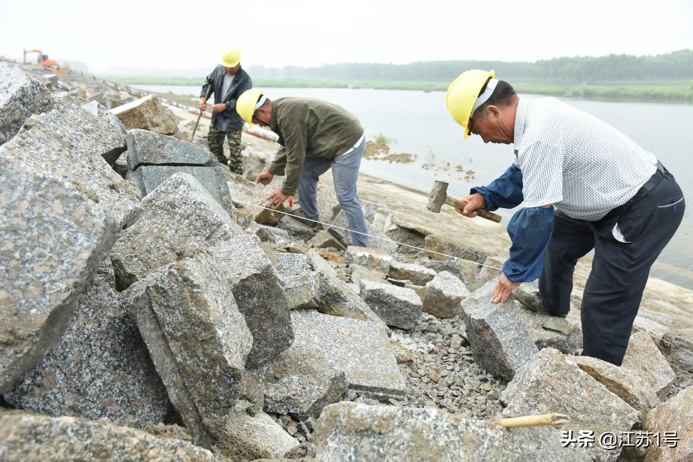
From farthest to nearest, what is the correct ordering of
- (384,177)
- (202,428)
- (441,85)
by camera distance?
(441,85) → (384,177) → (202,428)

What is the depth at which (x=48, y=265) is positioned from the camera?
159 cm

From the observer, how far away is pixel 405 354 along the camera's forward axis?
142 inches

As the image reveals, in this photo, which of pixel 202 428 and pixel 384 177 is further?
pixel 384 177

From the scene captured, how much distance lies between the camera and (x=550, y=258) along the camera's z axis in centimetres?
390

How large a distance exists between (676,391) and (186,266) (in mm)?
4213

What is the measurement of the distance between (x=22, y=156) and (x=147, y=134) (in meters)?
2.75

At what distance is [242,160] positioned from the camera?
29.5ft

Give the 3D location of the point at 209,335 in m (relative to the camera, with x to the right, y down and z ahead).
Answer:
(-0.53, 0.41, 1.91)

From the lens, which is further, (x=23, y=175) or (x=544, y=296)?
(x=544, y=296)

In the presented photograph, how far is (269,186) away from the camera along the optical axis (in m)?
6.64

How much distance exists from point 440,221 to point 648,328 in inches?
184

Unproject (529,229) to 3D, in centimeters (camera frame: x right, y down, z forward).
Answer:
(116, -1, 312)

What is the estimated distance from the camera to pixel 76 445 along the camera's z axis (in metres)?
1.44

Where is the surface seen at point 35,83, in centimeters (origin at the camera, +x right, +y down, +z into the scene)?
(-158, -75, 248)

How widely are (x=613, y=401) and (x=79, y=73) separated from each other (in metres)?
32.7

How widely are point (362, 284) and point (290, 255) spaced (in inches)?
25.8

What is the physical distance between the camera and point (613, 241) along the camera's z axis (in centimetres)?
323

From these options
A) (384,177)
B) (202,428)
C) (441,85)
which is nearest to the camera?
(202,428)

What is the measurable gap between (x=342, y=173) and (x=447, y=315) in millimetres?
1999

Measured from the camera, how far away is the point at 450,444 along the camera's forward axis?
1741 millimetres

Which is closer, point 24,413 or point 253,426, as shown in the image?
point 24,413

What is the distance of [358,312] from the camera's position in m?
3.62
